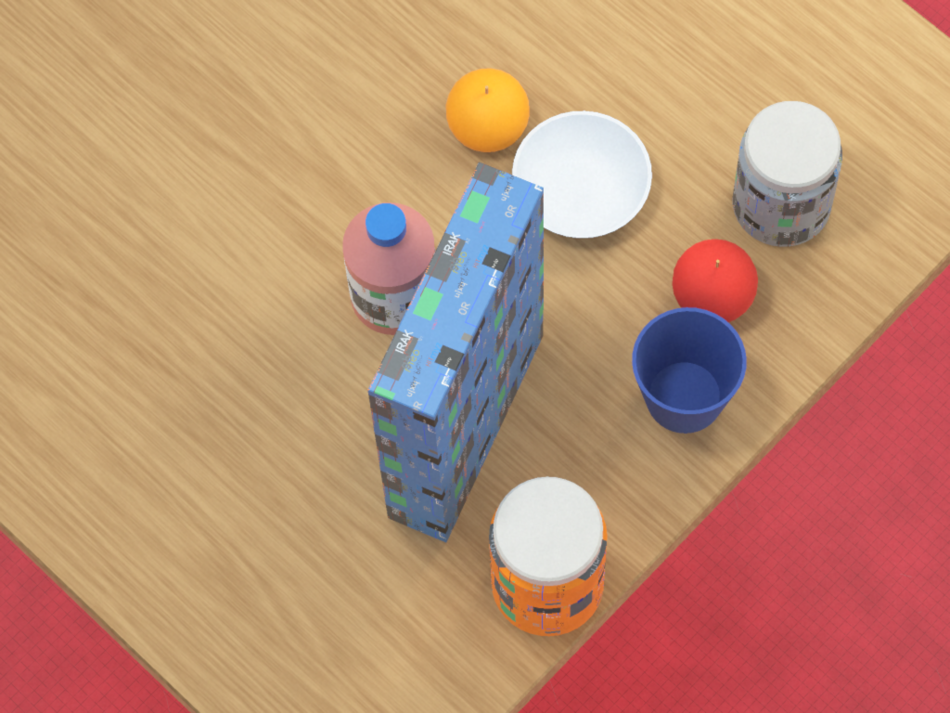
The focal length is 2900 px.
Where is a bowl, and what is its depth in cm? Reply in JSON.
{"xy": [585, 173], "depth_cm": 232.0}
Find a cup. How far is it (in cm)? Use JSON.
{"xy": [687, 368], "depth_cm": 225.8}
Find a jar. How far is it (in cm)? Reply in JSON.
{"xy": [787, 174], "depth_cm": 219.6}
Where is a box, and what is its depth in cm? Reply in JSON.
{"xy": [460, 352], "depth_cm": 197.0}
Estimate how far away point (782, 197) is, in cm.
220.9
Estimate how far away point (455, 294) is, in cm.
198.6
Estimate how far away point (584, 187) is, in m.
2.31
